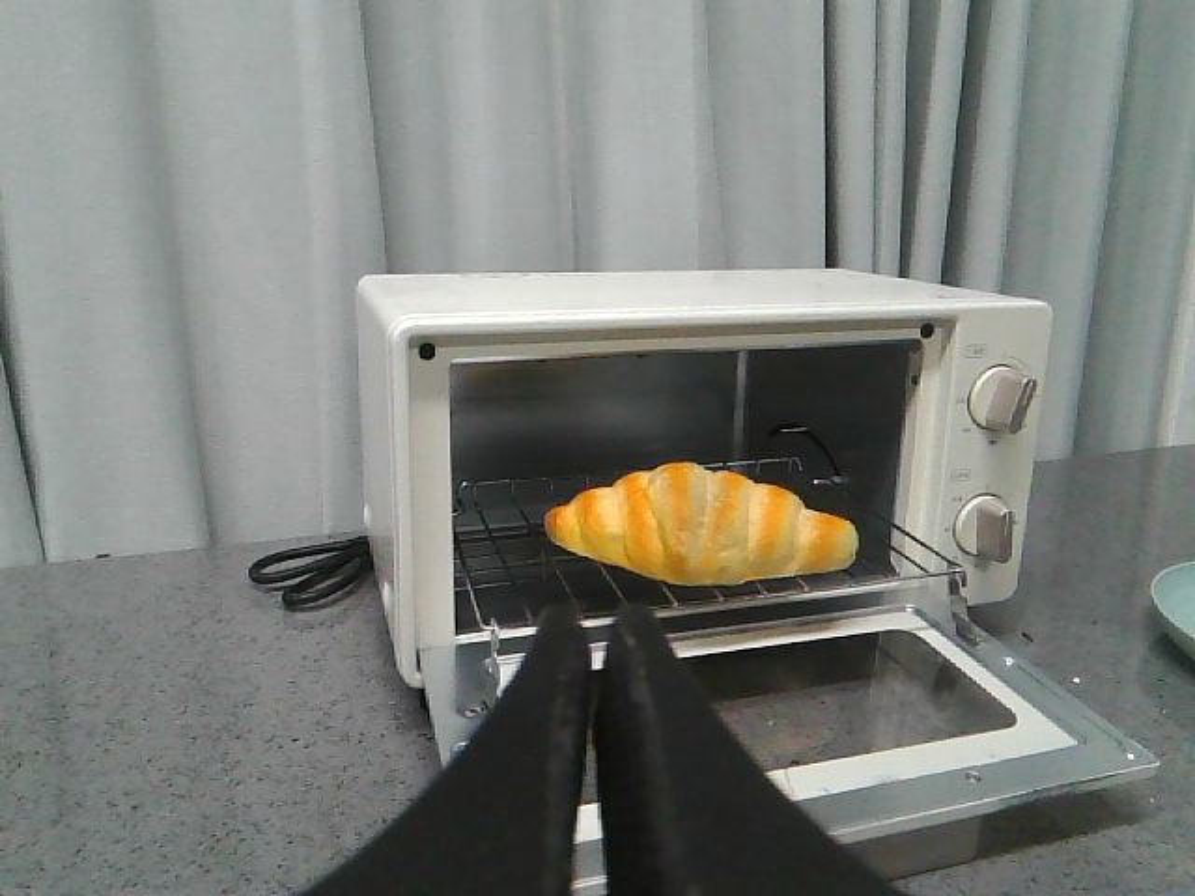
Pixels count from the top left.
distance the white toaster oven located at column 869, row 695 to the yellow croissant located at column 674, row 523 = 14.7 cm
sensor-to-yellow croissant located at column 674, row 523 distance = 44.0 cm
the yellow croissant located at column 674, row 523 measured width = 5.7 cm
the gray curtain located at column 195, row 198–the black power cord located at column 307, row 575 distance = 28.1 cm
